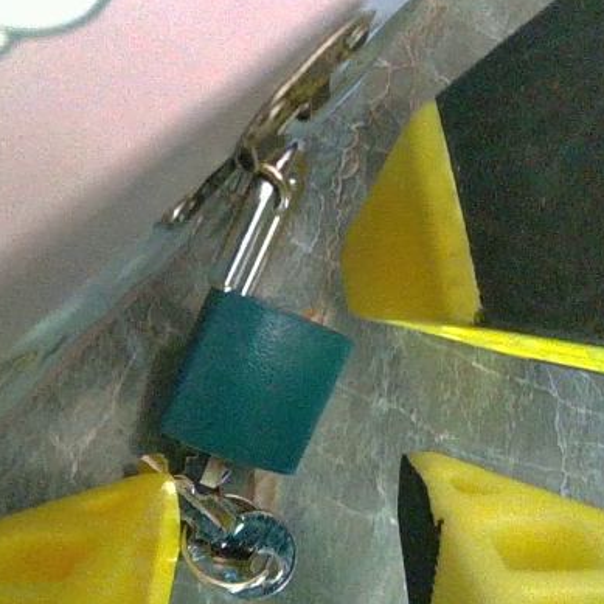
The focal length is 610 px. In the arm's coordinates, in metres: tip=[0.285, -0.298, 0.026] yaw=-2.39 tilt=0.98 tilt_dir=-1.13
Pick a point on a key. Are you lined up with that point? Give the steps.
Key: pixel (236, 547)
Spot straight below the gripper: (269, 491)
Offset right in the picture ≈ -0.005 m
Offset up in the picture ≈ -0.008 m
Picture right, in the arm's axes = (cos(yaw), sin(yaw)) = (cos(-2.39), sin(-2.39)) = (-0.731, -0.683)
Picture up, in the arm's axes = (-sin(yaw), cos(yaw)) = (0.683, -0.731)
Move = offset right * picture right + offset up * picture up = -0.005 * (-0.731, -0.683) + (-0.008) * (0.683, -0.731) = (-0.002, 0.009) m
Target = tip + move = (0.285, -0.298) + (-0.002, 0.009) = (0.283, -0.289) m
Distance to move = sqrt((-0.002)^2 + 0.009^2) = 0.009 m
Lined up (within 0.02 m)? 0.009 < 0.02, so yes
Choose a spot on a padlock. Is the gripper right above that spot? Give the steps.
Padlock: pixel (255, 376)
Spot straight below the gripper: (269, 491)
Offset right in the picture ≈ -0.007 m
Offset up in the picture ≈ 0.016 m
Picture right, in the arm's axes = (cos(yaw), sin(yaw)) = (cos(-2.39), sin(-2.39)) = (-0.731, -0.683)
Picture up, in the arm's axes = (-sin(yaw), cos(yaw)) = (0.683, -0.731)
Move = offset right * picture right + offset up * picture up = -0.007 * (-0.731, -0.683) + 0.016 * (0.683, -0.731) = (0.016, -0.007) m
Target = tip + move = (0.285, -0.298) + (0.016, -0.007) = (0.301, -0.305) m
Distance to move = sqrt(0.016^2 + (-0.007)^2) = 0.017 m
Lined up (within 0.02 m)? 0.017 < 0.02, so yes
